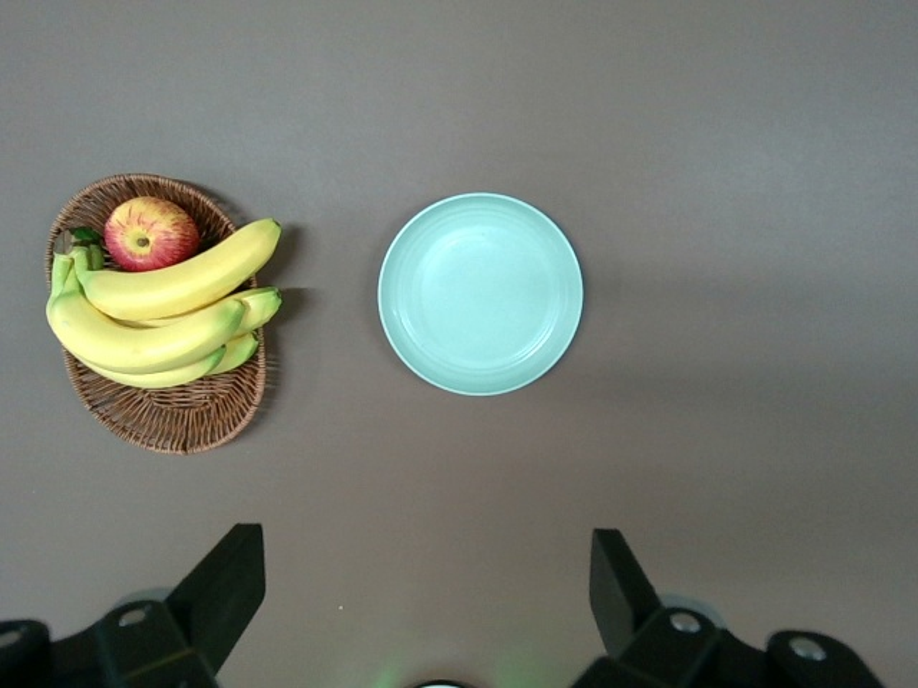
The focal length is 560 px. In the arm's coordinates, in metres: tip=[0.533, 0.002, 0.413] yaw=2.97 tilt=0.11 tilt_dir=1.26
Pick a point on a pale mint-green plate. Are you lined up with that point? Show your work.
Pale mint-green plate: at (479, 278)
Where the gripper would land: (459, 329)
Error right in the picture ≈ 0.021 m
Error up in the picture ≈ 0.052 m
Picture right, in the arm's axes = (cos(yaw), sin(yaw)) = (cos(2.97), sin(2.97)) = (-0.985, 0.171)
Picture up, in the arm's axes = (-sin(yaw), cos(yaw)) = (-0.171, -0.985)
Move = error right * picture right + error up * picture up = 0.021 * (-0.985, 0.171) + 0.052 * (-0.171, -0.985) = (-0.030, -0.048) m
Target = tip + move = (0.533, 0.002) + (-0.030, -0.048) = (0.503, -0.046) m
Length of the move = sqrt((-0.030)^2 + (-0.048)^2) = 0.057 m
Lined up (within 0.02 m)? 0.057 >= 0.02, so no
